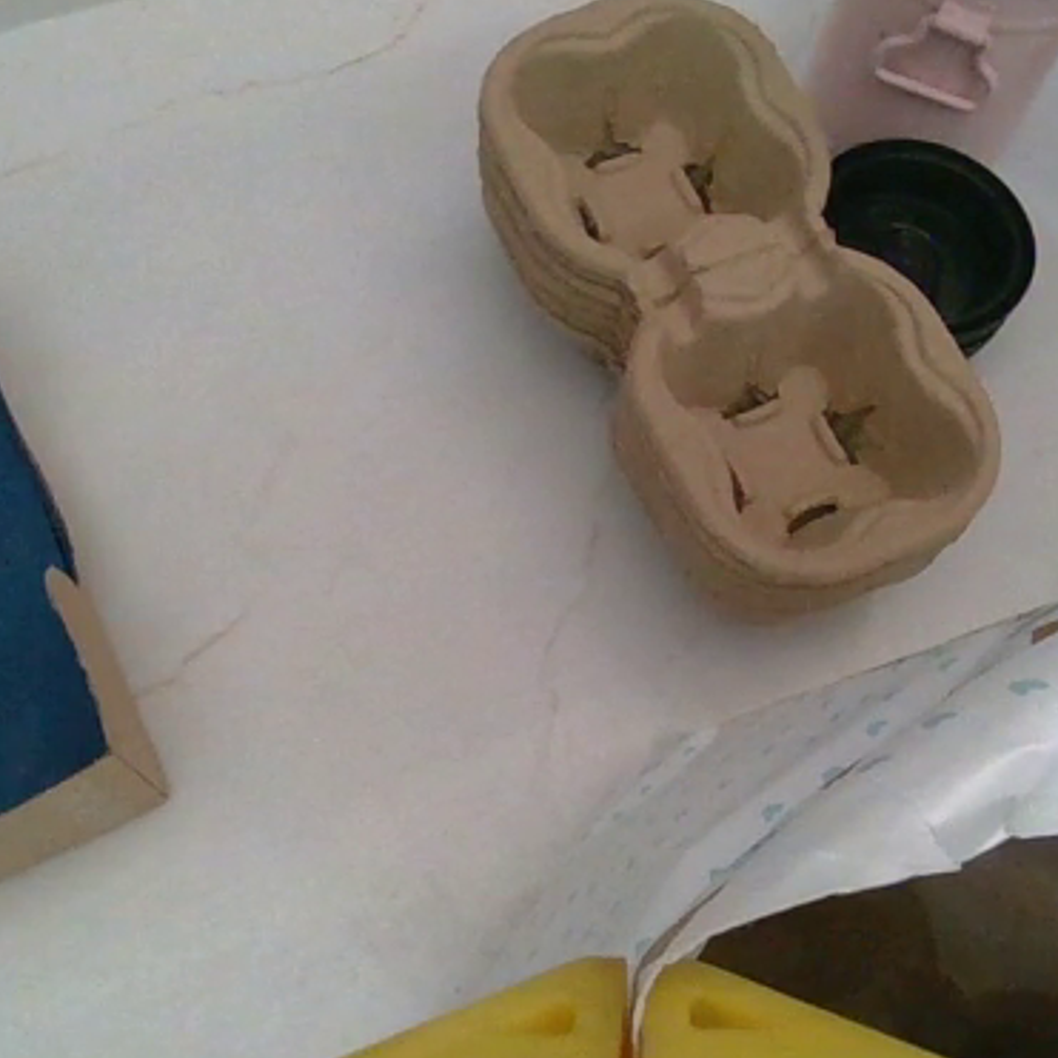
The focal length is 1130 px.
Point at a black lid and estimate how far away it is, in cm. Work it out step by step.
Pixel: (931, 212)
Edge pixels: (851, 152), (1020, 297)
Size in the image = sqrt((1020 - 851)^2 + (297 - 152)^2) = 223 px
Real size ≈ 8.5 cm
Depth = focal length * real size / size in the image = 1130 * 8.5 / 223 = 43.1 cm
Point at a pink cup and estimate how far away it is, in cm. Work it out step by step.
Pixel: (936, 55)
Edge pixels: (829, 22), (1041, 78)
Size in the image = sqrt((1041 - 829)^2 + (78 - 22)^2) = 219 px
Real size ≈ 8.2 cm
Depth = focal length * real size / size in the image = 1130 * 8.2 / 219 = 42.3 cm
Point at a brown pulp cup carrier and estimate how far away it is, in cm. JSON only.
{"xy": [802, 426], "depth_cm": 38.4}
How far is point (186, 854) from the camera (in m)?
0.347
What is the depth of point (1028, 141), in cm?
50.1
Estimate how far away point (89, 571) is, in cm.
37.6
